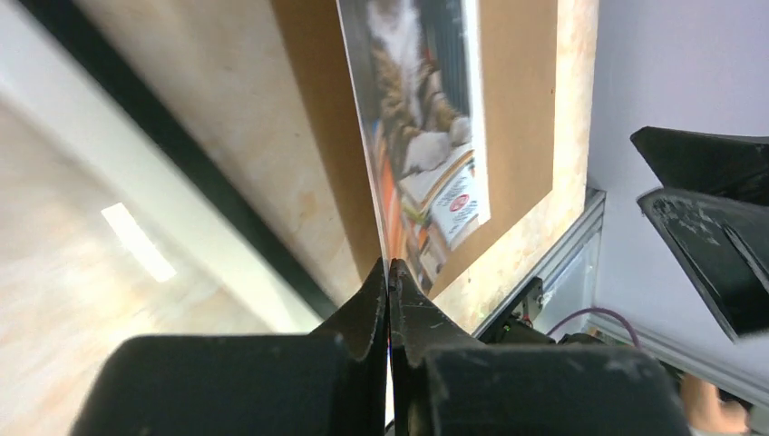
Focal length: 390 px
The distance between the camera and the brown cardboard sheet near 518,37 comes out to 352 millimeters.
